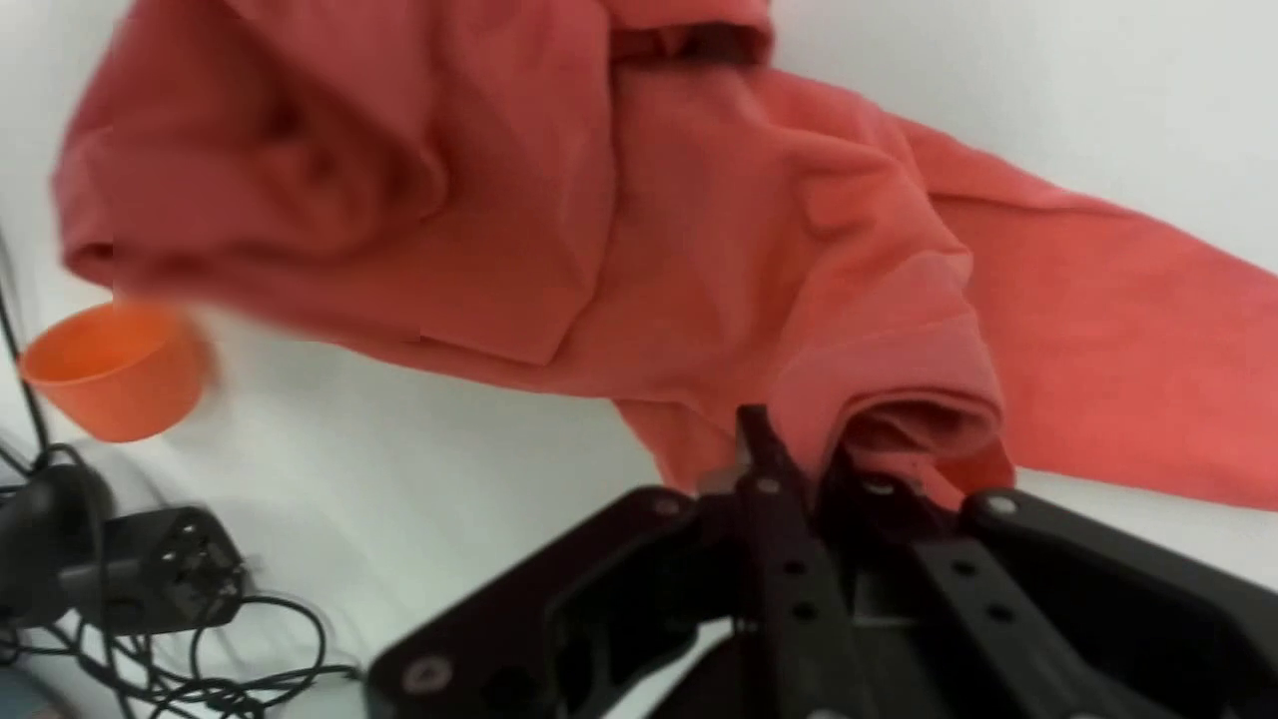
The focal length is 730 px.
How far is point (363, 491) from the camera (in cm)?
36.3
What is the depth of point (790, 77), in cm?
22.1
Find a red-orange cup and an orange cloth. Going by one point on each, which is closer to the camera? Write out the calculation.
Red-orange cup: at (117, 360), depth ≈ 31.1 cm
Orange cloth: at (525, 191), depth ≈ 21.3 cm
Compare the depths: 21.3 < 31.1
Closer to the camera: orange cloth
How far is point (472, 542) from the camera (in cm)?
36.6
